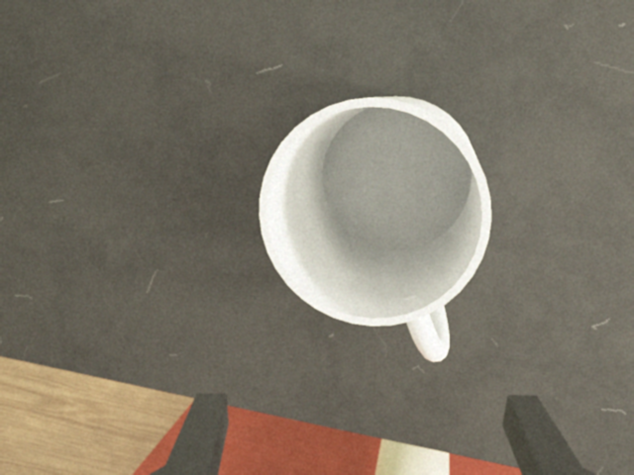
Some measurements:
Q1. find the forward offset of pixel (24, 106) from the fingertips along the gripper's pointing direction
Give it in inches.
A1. 10.4 inches from the fingertips.

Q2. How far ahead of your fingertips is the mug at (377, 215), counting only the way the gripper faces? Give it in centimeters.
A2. Still 20.6 centimeters.

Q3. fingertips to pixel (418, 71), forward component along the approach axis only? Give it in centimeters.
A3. I'd say 22.1 centimeters.

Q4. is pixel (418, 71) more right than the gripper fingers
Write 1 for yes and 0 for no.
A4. 1

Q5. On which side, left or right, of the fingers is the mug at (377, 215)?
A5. Right!

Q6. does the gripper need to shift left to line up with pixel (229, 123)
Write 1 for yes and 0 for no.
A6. 1

